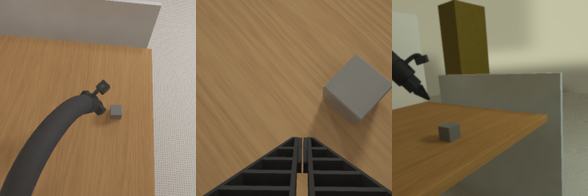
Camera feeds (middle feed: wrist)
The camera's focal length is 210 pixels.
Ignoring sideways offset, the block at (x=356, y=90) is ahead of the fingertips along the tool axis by 0.092 m.
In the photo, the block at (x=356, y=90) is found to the right of the gripper.
